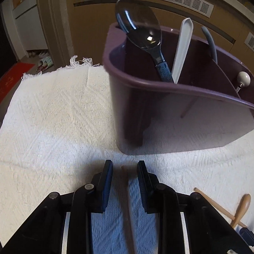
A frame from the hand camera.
Checking: how far is the white handle seen at <181, 49> from the purple utensil bin seen at <175, 109>?
(A) 4.0 cm
(B) 7.2 cm

(B) 7.2 cm

What distance separates the white handle seen at <181, 49> from the camera?
(A) 39.0 cm
(B) 17.8 cm
(C) 8.1 cm

(C) 8.1 cm

Judge whether the purple utensil bin seen at <175, 109> lies more than 11 cm away from the camera.
(A) No
(B) Yes

(A) No

Quick one: depth of the wooden chopstick seen at <126, 185>?
(A) 11.5 cm
(B) 20.8 cm

(A) 11.5 cm

